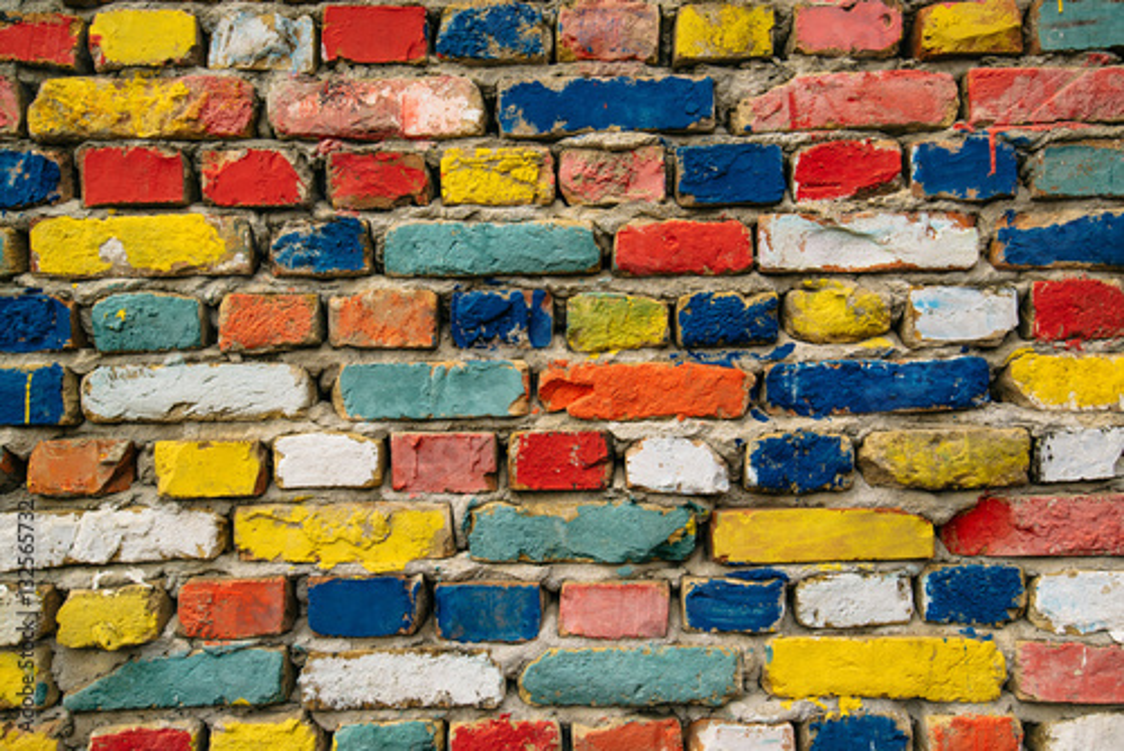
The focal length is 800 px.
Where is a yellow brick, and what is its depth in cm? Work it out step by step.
Pixel: (884, 668)
Edges: (765, 666), (1005, 671)
Span in the image = √((1005 - 765)² + (671 - 666)²) = 240 px
Physical span ≈ 25.0 cm
Depth = focal length × physical span / span in the image = 800 × 25.0 / 240 = 83.3 cm
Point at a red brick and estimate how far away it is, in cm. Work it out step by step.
Pixel: (682, 248)
Edges: (614, 248), (751, 248)
Span in the image = 751 - 614 = 137 px
Physical span ≈ 14.5 cm
Depth = focal length × physical span / span in the image = 800 × 14.5 / 137 = 84.7 cm
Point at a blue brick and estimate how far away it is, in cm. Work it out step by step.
Pixel: (875, 385)
Edges: (765, 390), (987, 383)
Span in the image = √((987 - 765)² + (390 - 383)²) = 222 px
Physical span ≈ 23.3 cm
Depth = focal length × physical span / span in the image = 800 × 23.3 / 222 = 84.0 cm
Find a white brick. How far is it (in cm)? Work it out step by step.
Pixel: (196, 392)
Edges: (82, 394), (313, 390)
Span in the image = √((313 - 82)² + (394 - 390)²) = 231 px
Physical span ≈ 24.4 cm
Depth = focal length × physical span / span in the image = 800 × 24.4 / 231 = 84.5 cm
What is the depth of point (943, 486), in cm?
83.5
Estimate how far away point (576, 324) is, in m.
0.845
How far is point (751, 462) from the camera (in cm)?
83.6
